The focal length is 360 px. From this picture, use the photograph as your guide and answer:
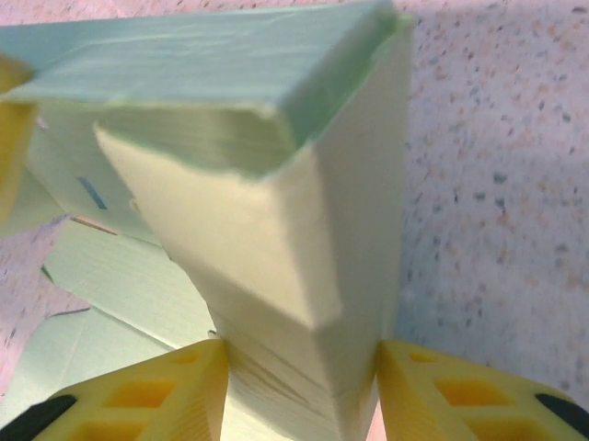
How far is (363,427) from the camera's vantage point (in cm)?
9.9

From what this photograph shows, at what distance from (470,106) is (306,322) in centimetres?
11.5

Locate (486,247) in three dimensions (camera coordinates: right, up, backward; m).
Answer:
(0.064, -0.008, -0.120)

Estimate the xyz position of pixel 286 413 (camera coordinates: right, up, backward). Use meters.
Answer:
(-0.003, -0.053, -0.099)

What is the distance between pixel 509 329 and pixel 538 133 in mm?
68

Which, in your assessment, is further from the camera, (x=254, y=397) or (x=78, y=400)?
(x=254, y=397)

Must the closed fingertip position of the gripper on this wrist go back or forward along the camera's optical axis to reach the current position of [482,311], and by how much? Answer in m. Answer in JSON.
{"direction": "forward", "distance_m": 0.023}

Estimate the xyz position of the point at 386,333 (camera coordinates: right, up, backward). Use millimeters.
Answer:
(27, -32, -105)

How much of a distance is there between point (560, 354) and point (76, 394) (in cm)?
12.5

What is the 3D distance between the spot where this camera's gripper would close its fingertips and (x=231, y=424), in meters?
0.064

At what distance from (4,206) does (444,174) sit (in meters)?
0.130

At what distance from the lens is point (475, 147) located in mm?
131

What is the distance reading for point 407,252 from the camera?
0.130 metres

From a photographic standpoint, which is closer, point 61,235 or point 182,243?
point 182,243

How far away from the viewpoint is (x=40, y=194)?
193 millimetres

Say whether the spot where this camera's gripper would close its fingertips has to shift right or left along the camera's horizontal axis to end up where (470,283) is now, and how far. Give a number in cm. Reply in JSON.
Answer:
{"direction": "right", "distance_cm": 5.7}

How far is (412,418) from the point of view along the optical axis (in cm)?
6.7

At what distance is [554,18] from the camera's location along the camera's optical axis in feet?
0.433

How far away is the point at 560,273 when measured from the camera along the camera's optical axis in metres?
0.110

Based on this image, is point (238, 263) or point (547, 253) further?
point (547, 253)

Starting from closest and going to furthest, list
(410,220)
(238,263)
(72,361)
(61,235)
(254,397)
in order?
(238,263) < (254,397) < (410,220) < (72,361) < (61,235)

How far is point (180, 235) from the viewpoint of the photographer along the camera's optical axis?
66 millimetres

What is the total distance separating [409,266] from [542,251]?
1.62 inches

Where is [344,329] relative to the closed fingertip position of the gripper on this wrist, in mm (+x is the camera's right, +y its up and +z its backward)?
(8, 14, 24)

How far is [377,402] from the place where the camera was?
11.9 centimetres

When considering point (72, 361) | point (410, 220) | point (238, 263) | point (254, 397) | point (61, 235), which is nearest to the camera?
point (238, 263)

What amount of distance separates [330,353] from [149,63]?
62 millimetres
